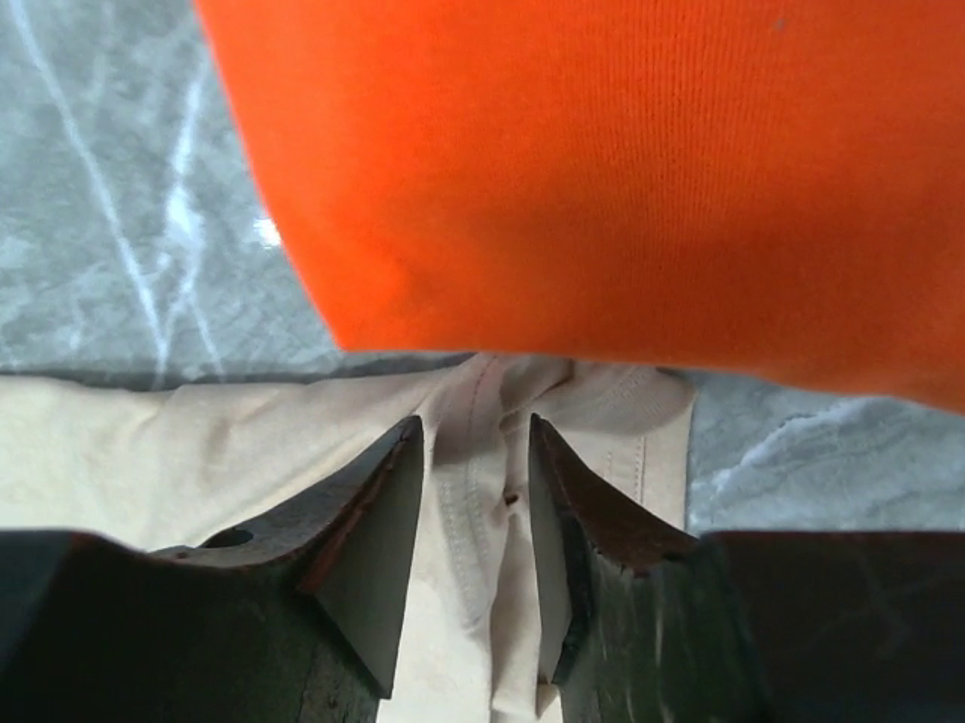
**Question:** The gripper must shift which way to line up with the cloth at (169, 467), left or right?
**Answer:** left

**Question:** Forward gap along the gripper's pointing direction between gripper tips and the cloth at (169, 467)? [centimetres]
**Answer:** 1.5 cm

